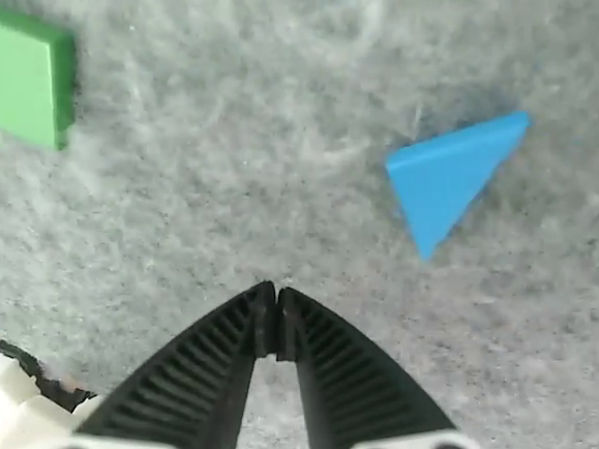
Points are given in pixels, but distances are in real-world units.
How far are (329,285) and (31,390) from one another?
0.617 ft

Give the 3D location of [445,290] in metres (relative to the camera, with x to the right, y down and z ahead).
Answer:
(0.049, 0.022, 0.160)

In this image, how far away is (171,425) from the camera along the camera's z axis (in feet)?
0.265

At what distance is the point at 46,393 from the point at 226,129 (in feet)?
0.663

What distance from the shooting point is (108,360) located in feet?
0.736

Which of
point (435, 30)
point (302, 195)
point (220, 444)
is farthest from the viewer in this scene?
point (302, 195)

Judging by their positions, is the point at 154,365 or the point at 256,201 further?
the point at 256,201

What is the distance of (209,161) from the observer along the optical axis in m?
0.148

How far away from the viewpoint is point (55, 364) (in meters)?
0.236

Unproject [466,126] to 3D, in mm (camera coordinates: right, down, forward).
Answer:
(44, -26, 125)

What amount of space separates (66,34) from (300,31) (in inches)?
2.60

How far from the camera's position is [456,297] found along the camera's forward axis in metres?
0.161

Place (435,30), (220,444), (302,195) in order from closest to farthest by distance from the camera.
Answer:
1. (220,444)
2. (435,30)
3. (302,195)

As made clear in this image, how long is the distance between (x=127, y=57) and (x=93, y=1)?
0.052ft

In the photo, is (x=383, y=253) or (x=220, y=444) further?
(x=383, y=253)

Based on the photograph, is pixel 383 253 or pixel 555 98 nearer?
pixel 555 98

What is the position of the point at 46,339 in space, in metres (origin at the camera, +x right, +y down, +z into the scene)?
(-0.122, 0.056, 0.227)

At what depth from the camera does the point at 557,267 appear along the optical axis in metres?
0.145

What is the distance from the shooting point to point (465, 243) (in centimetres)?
14.7

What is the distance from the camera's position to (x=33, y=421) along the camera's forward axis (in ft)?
0.766

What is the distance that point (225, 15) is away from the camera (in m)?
0.120

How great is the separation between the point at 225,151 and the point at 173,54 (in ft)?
0.102

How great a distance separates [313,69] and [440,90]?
0.033 m
